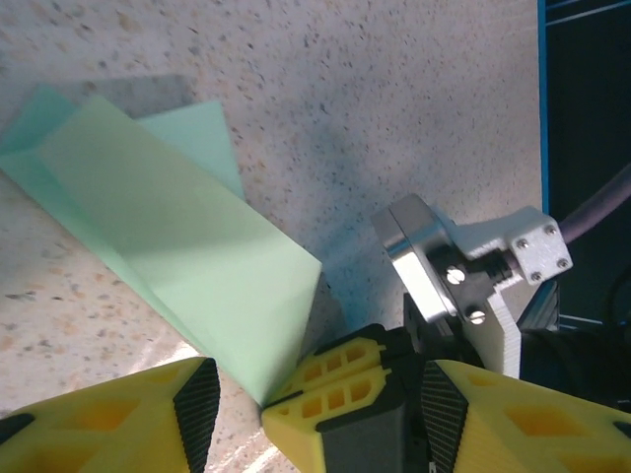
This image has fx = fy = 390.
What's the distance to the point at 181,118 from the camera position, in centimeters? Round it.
It's 14 cm away.

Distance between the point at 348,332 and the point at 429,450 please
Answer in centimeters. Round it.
8 cm or so.

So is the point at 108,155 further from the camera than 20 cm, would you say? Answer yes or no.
No

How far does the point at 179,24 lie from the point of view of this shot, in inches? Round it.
Estimated at 6 in.

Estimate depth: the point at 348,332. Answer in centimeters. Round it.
Maybe 23 cm.

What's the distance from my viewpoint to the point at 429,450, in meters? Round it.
I'd estimate 0.16 m.

